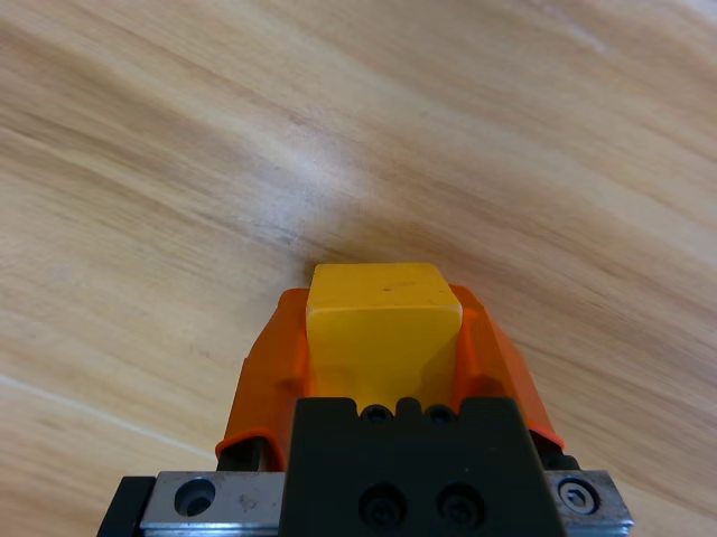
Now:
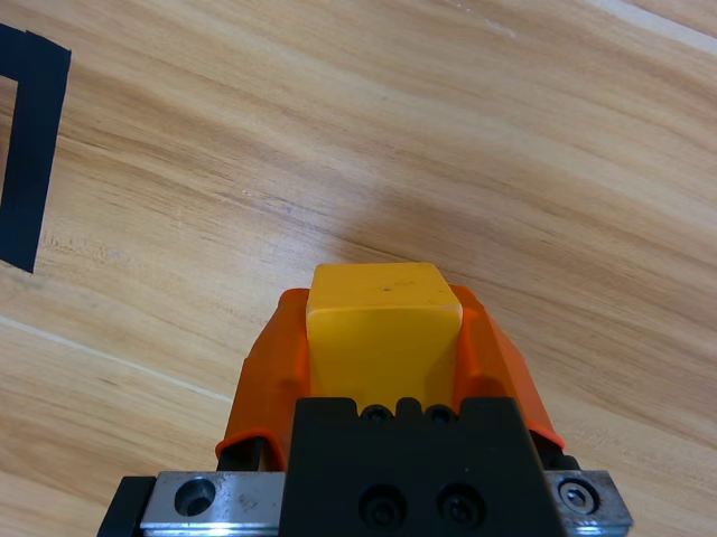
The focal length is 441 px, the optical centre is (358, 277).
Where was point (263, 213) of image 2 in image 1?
[256, 243]
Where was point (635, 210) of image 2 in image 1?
[706, 277]
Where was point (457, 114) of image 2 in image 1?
[515, 144]
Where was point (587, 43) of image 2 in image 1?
[692, 69]
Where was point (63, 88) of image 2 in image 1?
out of view
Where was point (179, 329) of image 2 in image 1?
[142, 371]
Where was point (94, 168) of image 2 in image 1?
[32, 166]
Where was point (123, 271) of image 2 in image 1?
[71, 298]
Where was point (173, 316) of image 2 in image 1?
[134, 355]
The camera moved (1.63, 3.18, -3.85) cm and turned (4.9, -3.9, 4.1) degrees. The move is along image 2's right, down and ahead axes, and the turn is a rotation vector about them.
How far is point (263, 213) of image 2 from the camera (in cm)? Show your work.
Match in image 1: (256, 243)
Lens distortion: small
Corrected for the turn = (256, 243) rotated by (-4.9, 3.9, -4.1) degrees = (287, 287)
Parallax in y = 287 - 213 = 74 px
Pixels from centre = 287 - 277 = 10 px
Depth = (focal length · move down - pixels from centre · move ahead) / parallax = (441 · 3.18 - 10 · (-3.85)) / 74 = (1402.38 - (-38.5)) / 74 = 1440.88 / 74 = 19.5 cm
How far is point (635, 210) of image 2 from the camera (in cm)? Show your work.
Match in image 1: (706, 277)
Lens distortion: small
Corrected for the turn = (706, 277) rotated by (-4.9, 3.9, -4.1) degrees = (758, 288)
Parallax in x = 758 - 635 = 123 px
Pixels from centre = 758 - 358 = 400 px
Depth = (focal length · move right - pixels from centre · move ahead) / parallax = (441 · 1.63 - 400 · (-3.85)) / 123 = (718.83 - (-1540)) / 123 = 2258.83 / 123 = 18.4 cm
